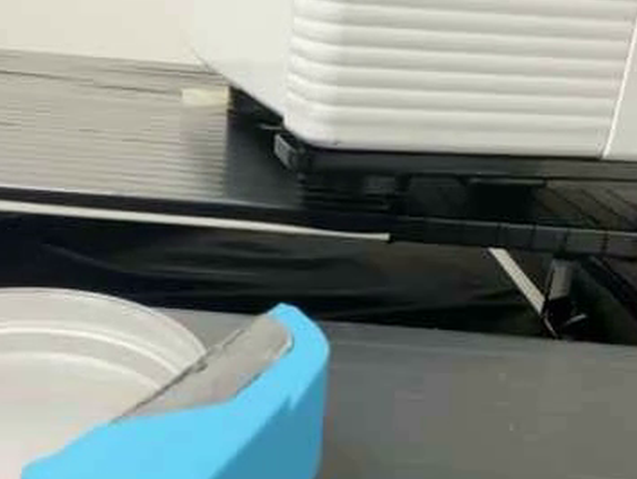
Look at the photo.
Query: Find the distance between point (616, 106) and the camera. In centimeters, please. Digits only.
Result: 32.8
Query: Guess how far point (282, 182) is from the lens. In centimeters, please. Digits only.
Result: 42.8
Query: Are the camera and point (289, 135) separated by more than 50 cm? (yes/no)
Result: No
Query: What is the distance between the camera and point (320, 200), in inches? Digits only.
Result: 15.7
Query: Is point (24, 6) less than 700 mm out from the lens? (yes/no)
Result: No
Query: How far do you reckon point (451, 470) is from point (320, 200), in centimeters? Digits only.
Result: 23.2
